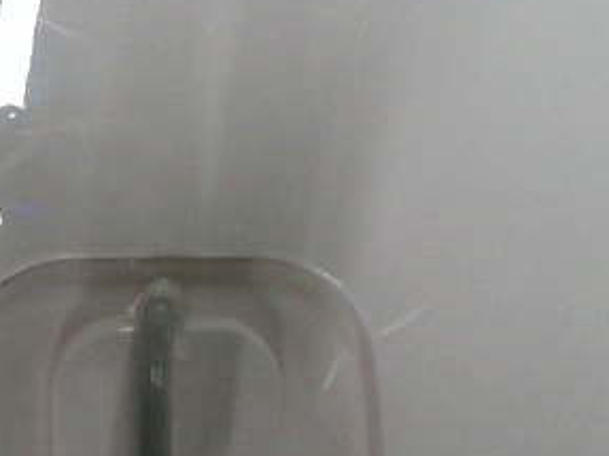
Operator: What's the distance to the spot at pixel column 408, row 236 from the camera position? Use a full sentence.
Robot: Seen from the camera, the spot at pixel column 408, row 236 lies at a depth of 19.4 cm.
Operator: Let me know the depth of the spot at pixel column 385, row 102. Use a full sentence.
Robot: The spot at pixel column 385, row 102 appears at a camera distance of 18.7 cm.
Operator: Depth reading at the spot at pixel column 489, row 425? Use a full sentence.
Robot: From the lens, the spot at pixel column 489, row 425 is about 20.2 cm away.
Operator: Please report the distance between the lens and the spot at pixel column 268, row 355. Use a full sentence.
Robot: The spot at pixel column 268, row 355 appears at a camera distance of 18.9 cm.
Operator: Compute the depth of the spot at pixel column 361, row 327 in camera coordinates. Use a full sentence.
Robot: The distance from the camera to the spot at pixel column 361, row 327 comes out to 19.5 cm.
